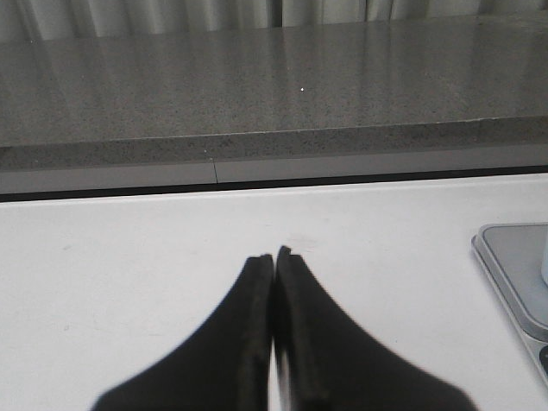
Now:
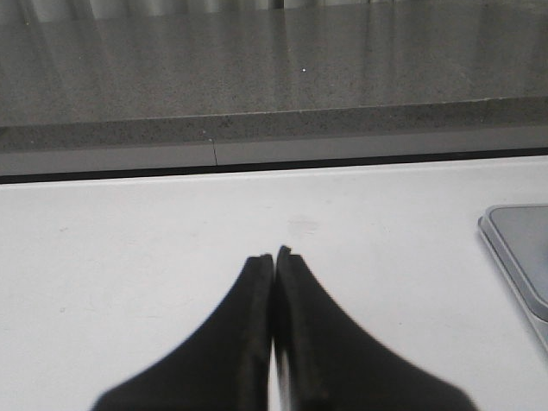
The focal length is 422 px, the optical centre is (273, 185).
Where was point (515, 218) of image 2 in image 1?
[508, 237]
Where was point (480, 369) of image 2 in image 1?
[473, 387]
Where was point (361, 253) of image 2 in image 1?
[358, 271]
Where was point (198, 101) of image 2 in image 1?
[199, 121]
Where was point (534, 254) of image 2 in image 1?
[526, 273]
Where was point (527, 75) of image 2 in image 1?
[519, 95]
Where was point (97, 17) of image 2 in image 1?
[99, 36]
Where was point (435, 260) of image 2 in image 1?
[430, 278]
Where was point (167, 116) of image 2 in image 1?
[169, 136]
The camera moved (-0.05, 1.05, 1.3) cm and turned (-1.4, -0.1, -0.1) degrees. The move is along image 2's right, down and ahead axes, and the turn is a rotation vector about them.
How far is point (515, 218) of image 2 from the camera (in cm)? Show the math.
Same point in image 1: (508, 237)
Lens distortion: small
Without the rotation = (508, 237) rotated by (1.4, 0.1, 0.1) degrees = (508, 227)
Shift in y = 227 − 218 = 9 px, too small to triangulate
Depth by eye ≈ 45.0 cm
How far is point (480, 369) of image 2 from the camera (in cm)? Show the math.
Same point in image 1: (473, 387)
Lens distortion: small
Without the rotation = (473, 387) rotated by (1.4, 0.1, 0.1) degrees = (471, 375)
Shift in x = 471 − 480 = -9 px, too small to triangulate
Depth by eye ≈ 35.2 cm
